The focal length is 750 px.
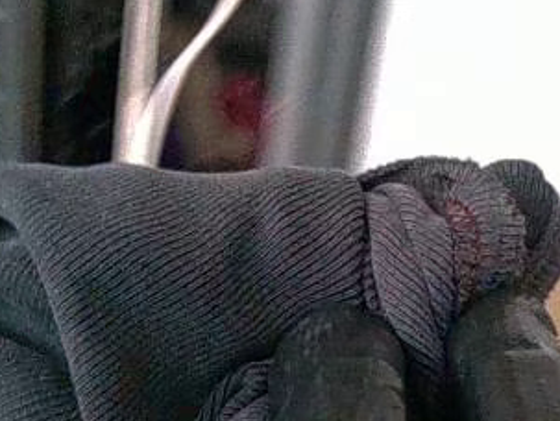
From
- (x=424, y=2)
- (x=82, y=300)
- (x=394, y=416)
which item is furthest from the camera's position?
(x=424, y=2)

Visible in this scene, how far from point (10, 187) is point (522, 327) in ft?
0.212

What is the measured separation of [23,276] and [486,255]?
57 mm

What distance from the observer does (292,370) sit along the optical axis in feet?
0.255

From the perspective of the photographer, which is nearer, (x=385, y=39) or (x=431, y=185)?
(x=431, y=185)

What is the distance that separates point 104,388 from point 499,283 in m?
0.048

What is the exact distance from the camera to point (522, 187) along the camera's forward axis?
0.327 ft

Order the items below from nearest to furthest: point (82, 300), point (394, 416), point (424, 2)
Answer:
point (394, 416)
point (82, 300)
point (424, 2)

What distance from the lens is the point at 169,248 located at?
9.1 cm

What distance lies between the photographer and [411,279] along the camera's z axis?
8.5 cm

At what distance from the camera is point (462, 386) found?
75 mm

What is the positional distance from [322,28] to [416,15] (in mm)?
95

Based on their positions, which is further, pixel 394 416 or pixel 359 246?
pixel 359 246

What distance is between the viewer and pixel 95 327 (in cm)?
8.6

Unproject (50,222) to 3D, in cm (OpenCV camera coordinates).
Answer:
(-2.7, 0.2, 9.1)

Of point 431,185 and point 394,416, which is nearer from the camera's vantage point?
point 394,416

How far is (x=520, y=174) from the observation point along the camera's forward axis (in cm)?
10.2

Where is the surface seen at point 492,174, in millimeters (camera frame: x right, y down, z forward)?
(29, -5, 99)

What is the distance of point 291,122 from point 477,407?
70.4 cm

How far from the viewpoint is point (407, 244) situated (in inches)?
3.48

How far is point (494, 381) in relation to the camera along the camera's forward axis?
0.229 ft

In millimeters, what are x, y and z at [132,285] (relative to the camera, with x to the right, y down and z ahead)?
(-17, 9, 88)
